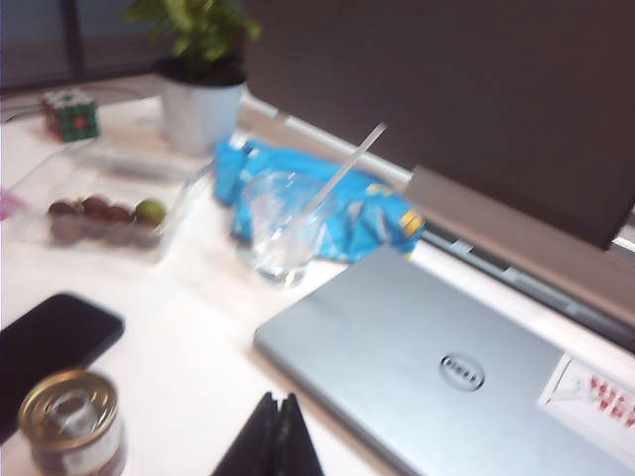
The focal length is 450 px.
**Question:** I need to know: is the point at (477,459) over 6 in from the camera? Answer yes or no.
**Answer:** yes

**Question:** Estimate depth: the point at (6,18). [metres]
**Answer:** 1.118

